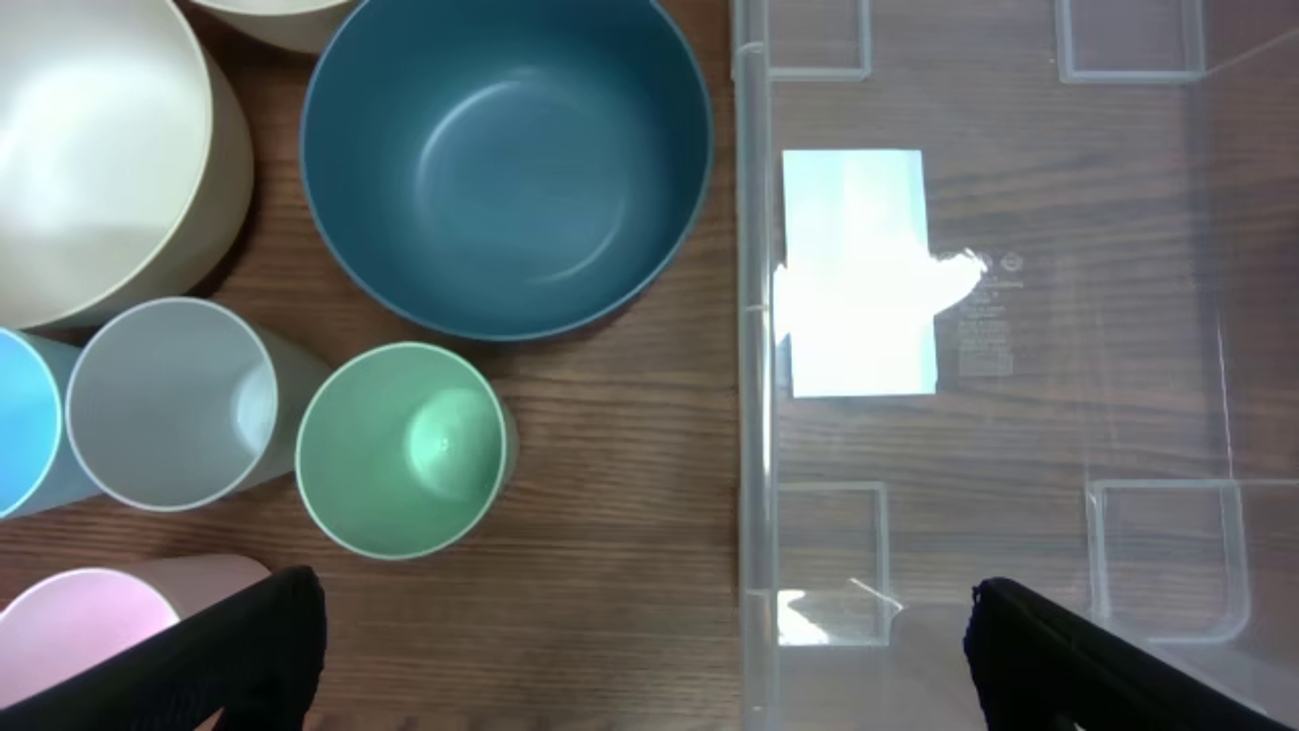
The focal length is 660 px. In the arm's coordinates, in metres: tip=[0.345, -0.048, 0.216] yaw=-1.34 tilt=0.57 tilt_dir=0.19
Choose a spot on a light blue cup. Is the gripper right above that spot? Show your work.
Light blue cup: pixel (47, 484)
Going straight down, the gripper lands at: (640, 489)
Error right in the image ≈ -0.215 m
Error up in the image ≈ 0.005 m
Image right, in the arm's axes = (cos(yaw), sin(yaw)) = (cos(-1.34), sin(-1.34)) = (0.229, -0.973)
Image up, in the arm's axes = (-sin(yaw), cos(yaw)) = (0.973, 0.229)
Move = error right · image right + error up · image up = -0.215 · (0.229, -0.973) + 0.005 · (0.973, 0.229) = (-0.044, 0.210) m
Goal = tip + move = (0.345, -0.048) + (-0.044, 0.210) = (0.301, 0.162) m
Distance to move = √((-0.044)² + 0.210²) = 0.215 m
Lined up (within 0.02 m)? 0.215 ≥ 0.02, so no
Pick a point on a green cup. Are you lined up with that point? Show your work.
Green cup: pixel (408, 439)
Going straight down, the gripper lands at: (640, 489)
Error right in the image ≈ -0.111 m
Error up in the image ≈ 0.023 m
Image right, in the arm's axes = (cos(yaw), sin(yaw)) = (cos(-1.34), sin(-1.34)) = (0.229, -0.973)
Image up, in the arm's axes = (-sin(yaw), cos(yaw)) = (0.973, 0.229)
Move = error right · image right + error up · image up = -0.111 · (0.229, -0.973) + 0.023 · (0.973, 0.229) = (-0.003, 0.113) m
Goal = tip + move = (0.345, -0.048) + (-0.003, 0.113) = (0.342, 0.065) m
Distance to move = √((-0.003)² + 0.113²) = 0.113 m
Lined up (within 0.02 m)? 0.113 ≥ 0.02, so no
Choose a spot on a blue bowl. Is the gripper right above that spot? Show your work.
Blue bowl: pixel (508, 114)
Going straight down, the gripper lands at: (640, 489)
Error right in the image ≈ -0.069 m
Error up in the image ≈ 0.187 m
Image right, in the arm's axes = (cos(yaw), sin(yaw)) = (cos(-1.34), sin(-1.34)) = (0.229, -0.973)
Image up, in the arm's axes = (-sin(yaw), cos(yaw)) = (0.973, 0.229)
Move = error right · image right + error up · image up = -0.069 · (0.229, -0.973) + 0.187 · (0.973, 0.229) = (0.166, 0.110) m
Goal = tip + move = (0.345, -0.048) + (0.166, 0.110) = (0.511, 0.062) m
Distance to move = √(0.166² + 0.110²) = 0.199 m
Lined up (within 0.02 m)? 0.199 ≥ 0.02, so no
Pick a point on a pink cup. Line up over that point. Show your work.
Pink cup: pixel (92, 610)
Going straight down, the gripper lands at: (640, 489)
Error right in the image ≈ -0.217 m
Error up in the image ≈ -0.046 m
Image right, in the arm's axes = (cos(yaw), sin(yaw)) = (cos(-1.34), sin(-1.34)) = (0.229, -0.973)
Image up, in the arm's axes = (-sin(yaw), cos(yaw)) = (0.973, 0.229)
Move = error right · image right + error up · image up = -0.217 · (0.229, -0.973) + (-0.046) · (0.973, 0.229) = (-0.094, 0.201) m
Goal = tip + move = (0.345, -0.048) + (-0.094, 0.201) = (0.251, 0.153) m
Distance to move = √((-0.094)² + 0.201²) = 0.222 m
Lined up to begin with (within 0.02 m)? 0.222 ≥ 0.02, so no
